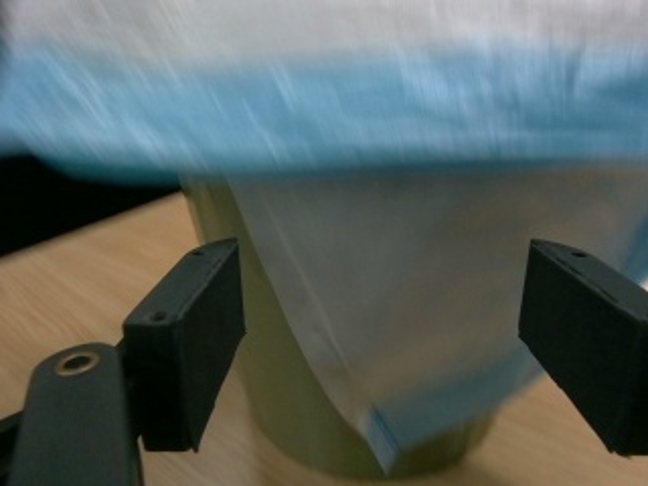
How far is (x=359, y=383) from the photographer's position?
0.556ft

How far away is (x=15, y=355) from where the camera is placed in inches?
12.86

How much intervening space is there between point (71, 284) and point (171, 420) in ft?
1.292

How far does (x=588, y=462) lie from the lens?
0.732ft

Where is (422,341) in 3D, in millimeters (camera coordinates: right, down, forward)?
(36, 36, 161)

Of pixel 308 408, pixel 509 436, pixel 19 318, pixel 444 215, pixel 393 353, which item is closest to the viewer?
pixel 444 215

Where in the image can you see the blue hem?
[341,112]

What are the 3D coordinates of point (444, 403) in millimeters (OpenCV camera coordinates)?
(51, 68, 183)

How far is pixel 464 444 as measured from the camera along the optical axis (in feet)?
0.739

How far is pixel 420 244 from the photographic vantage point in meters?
0.140

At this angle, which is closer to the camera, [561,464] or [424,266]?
[424,266]

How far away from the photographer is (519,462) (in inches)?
8.88

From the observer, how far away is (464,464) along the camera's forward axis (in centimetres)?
22.7

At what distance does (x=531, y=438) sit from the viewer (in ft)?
0.781

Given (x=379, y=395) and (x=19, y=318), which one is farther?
(x=19, y=318)

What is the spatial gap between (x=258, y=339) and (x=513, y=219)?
0.388ft

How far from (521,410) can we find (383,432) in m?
0.116

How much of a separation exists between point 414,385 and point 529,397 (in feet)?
0.436
